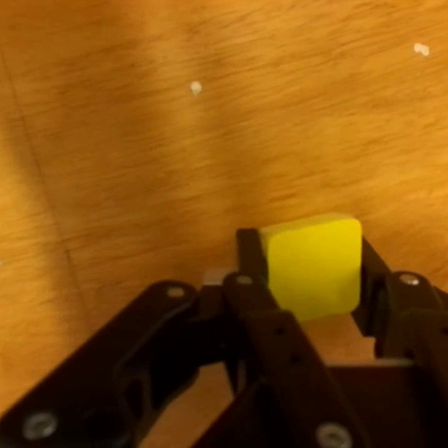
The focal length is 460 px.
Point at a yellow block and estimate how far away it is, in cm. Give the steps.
Location: (312, 244)
Opposite edges: (269, 274), (360, 260)
Size in pixels = √((360 - 269)² + (274 - 260)²) = 92 px
Real size ≈ 2.9 cm
Distance from the camera = focal length · real size / size in pixels = 460 · 2.9 / 92 = 14.5 cm
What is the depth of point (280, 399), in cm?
7.5
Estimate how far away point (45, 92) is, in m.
0.161
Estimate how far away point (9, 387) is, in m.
0.169
